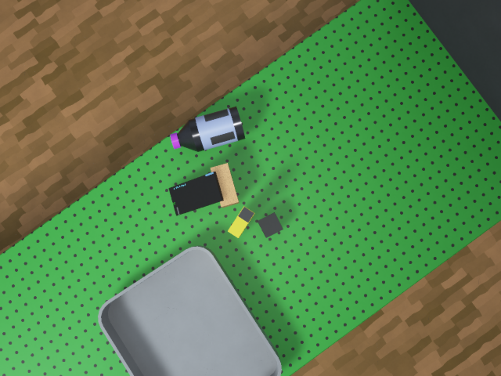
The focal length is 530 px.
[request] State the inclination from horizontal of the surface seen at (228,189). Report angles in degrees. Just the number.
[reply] 0
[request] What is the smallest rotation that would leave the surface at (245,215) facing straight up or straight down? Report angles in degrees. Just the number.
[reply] 0
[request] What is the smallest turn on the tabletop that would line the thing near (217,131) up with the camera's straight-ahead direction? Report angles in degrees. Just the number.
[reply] 74
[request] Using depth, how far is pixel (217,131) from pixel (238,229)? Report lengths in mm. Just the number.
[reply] 192
